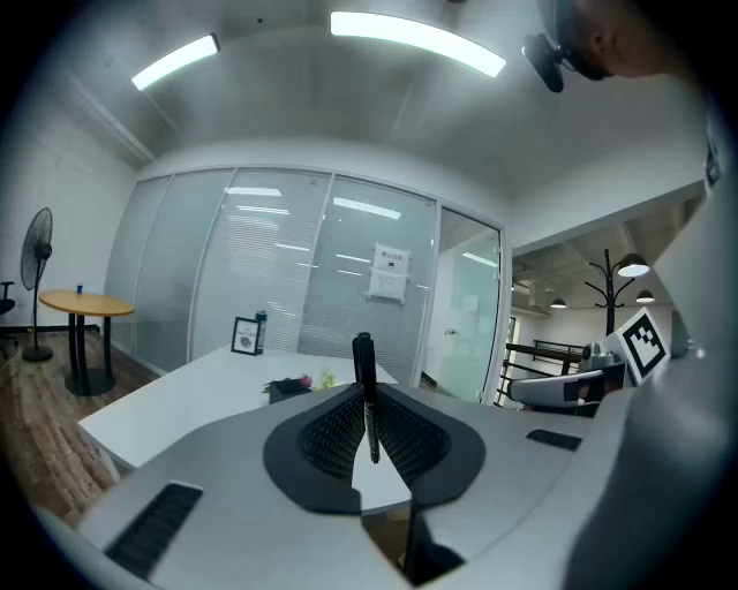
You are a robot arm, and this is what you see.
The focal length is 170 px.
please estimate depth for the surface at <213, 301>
around 1.3 m

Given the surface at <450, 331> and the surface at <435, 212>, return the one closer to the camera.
the surface at <435, 212>

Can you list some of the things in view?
There is a standing fan, a round wooden table, a white table, a black picture frame, a plant, a coat rack and hanging lamps.

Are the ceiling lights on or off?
The ceiling lights are on.

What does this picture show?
A gripper holds a black pen-like object over a white table in a room with glass partition walls, a round wooden table and a standing fan.

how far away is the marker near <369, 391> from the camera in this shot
around 0.1 m

